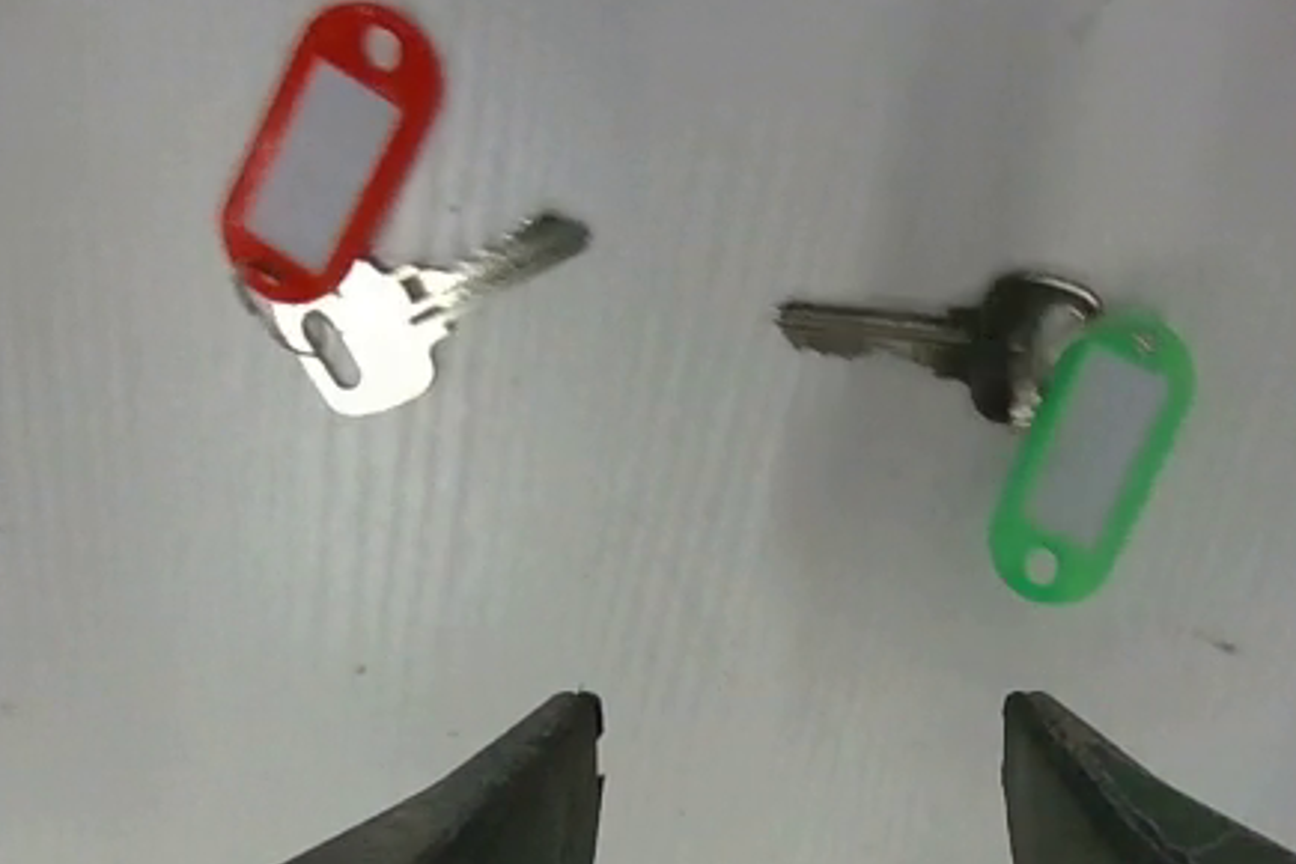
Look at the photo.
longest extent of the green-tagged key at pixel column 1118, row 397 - 5.0 cm
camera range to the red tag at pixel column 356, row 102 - 17.6 cm
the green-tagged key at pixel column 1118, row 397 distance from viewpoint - 18.4 cm
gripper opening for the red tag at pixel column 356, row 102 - 2.2 cm
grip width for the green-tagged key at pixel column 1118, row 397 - 2.1 cm
